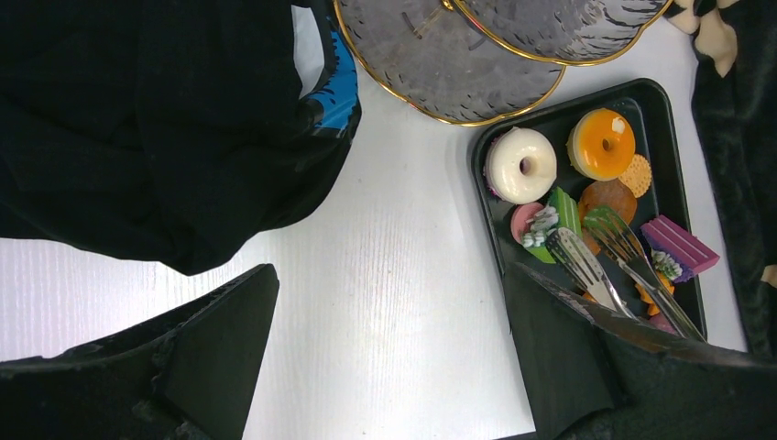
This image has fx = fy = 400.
With respect to the orange donut @ (603, 142), does a leftward slide of the gripper in the camera image move it toward it or away from it?
away from it
On a centred gripper, which side is a bumper pad against the orange donut @ (603, 142) least needed, right or left?
left
If this photo were flipped top-to-bottom, on which side of centre would the white donut @ (521, 155) be: right or left?
right
